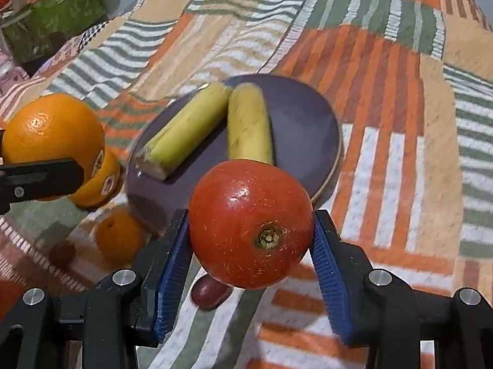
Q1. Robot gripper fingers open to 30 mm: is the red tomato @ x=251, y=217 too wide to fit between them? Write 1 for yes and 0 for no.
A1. 1

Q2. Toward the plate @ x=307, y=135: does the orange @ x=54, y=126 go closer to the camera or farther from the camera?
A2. Farther.

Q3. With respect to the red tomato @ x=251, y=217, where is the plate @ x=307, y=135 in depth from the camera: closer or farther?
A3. Farther.

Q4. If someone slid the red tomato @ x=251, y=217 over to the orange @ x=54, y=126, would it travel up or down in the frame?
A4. Up.

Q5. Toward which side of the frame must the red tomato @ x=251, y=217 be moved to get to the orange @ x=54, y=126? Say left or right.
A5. Left.

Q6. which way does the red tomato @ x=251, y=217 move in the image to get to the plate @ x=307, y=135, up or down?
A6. Up.

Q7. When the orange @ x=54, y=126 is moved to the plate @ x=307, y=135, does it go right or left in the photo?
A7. Right.

